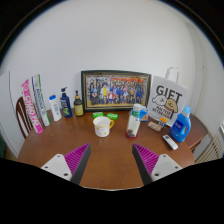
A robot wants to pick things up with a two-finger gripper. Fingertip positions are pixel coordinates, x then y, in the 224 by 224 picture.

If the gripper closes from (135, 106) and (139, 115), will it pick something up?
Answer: Yes

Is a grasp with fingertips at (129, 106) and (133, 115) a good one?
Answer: No

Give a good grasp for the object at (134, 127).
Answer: [[132, 106], [141, 115]]

